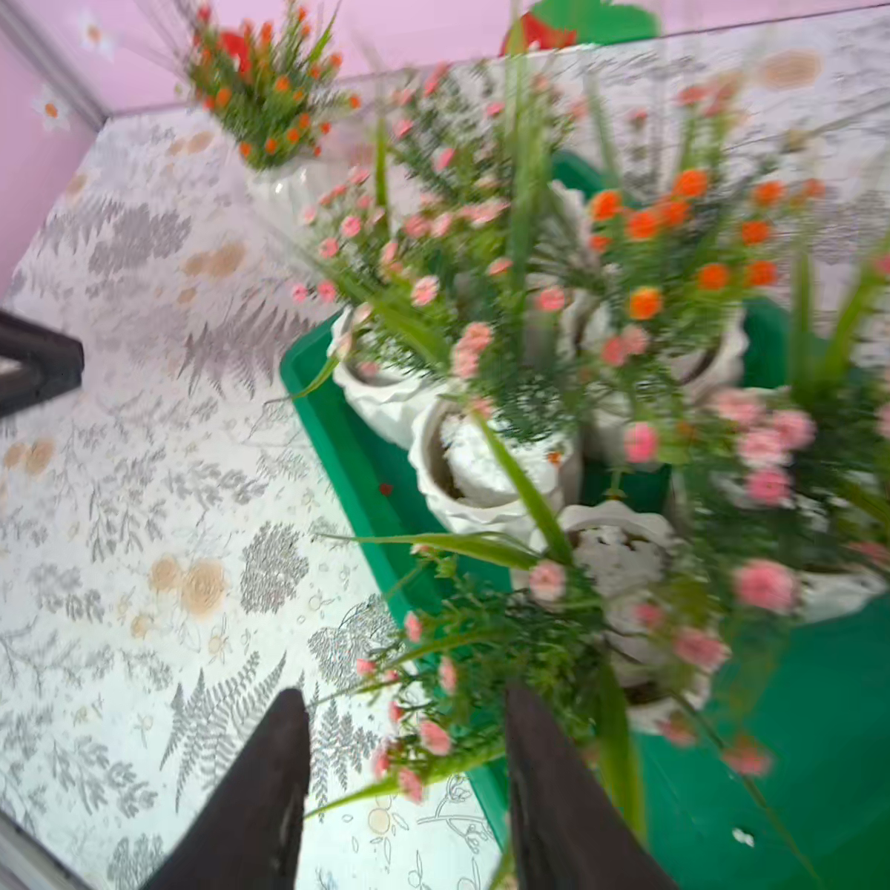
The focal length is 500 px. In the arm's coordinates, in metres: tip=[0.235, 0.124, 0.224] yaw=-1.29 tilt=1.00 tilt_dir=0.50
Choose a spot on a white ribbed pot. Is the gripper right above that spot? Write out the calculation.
White ribbed pot: at (388, 400)
Spot straight below the gripper: (533, 727)
Gap right in the image ≈ -0.054 m
Gap up in the image ≈ 0.154 m
Image right, in the arm's axes = (cos(yaw), sin(yaw)) = (cos(-1.29), sin(-1.29)) = (0.277, -0.961)
Image up, in the arm's axes = (-sin(yaw), cos(yaw)) = (0.961, 0.277)
Move = gap right × image right + gap up × image up = -0.054 × (0.277, -0.961) + 0.154 × (0.961, 0.277) = (0.133, 0.095) m
Goal = tip + move = (0.235, 0.124) + (0.133, 0.095) = (0.368, 0.219) m
Distance to move = √(0.133² + 0.095²) = 0.163 m
Lined up (within 0.02 m)? 0.163 ≥ 0.02, so no
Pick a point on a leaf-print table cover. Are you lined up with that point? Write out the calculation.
Leaf-print table cover: at (81, 588)
Spot straight below the gripper: (533, 727)
Gap right in the image ≈ -0.362 m
Gap up in the image ≈ 0.094 m
Image right, in the arm's axes = (cos(yaw), sin(yaw)) = (cos(-1.29), sin(-1.29)) = (0.277, -0.961)
Image up, in the arm's axes = (-sin(yaw), cos(yaw)) = (0.961, 0.277)
Move = gap right × image right + gap up × image up = -0.362 × (0.277, -0.961) + 0.094 × (0.961, 0.277) = (-0.010, 0.374) m
Goal = tip + move = (0.235, 0.124) + (-0.010, 0.374) = (0.225, 0.498) m
Distance to move = √((-0.010)² + 0.374²) = 0.374 m
Lined up (within 0.02 m)? 0.374 ≥ 0.02, so no
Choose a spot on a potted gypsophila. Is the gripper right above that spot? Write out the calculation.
Potted gypsophila: at (259, 76)
Spot straight below the gripper: (533, 727)
Gap right in the image ≈ -0.127 m
Gap up in the image ≈ 0.377 m
Image right, in the arm's axes = (cos(yaw), sin(yaw)) = (cos(-1.29), sin(-1.29)) = (0.277, -0.961)
Image up, in the arm's axes = (-sin(yaw), cos(yaw)) = (0.961, 0.277)
Move = gap right × image right + gap up × image up = -0.127 × (0.277, -0.961) + 0.377 × (0.961, 0.277) = (0.327, 0.226) m
Goal = tip + move = (0.235, 0.124) + (0.327, 0.226) = (0.562, 0.350) m
Distance to move = √(0.327² + 0.226²) = 0.397 m
Lined up (within 0.02 m)? 0.397 ≥ 0.02, so no
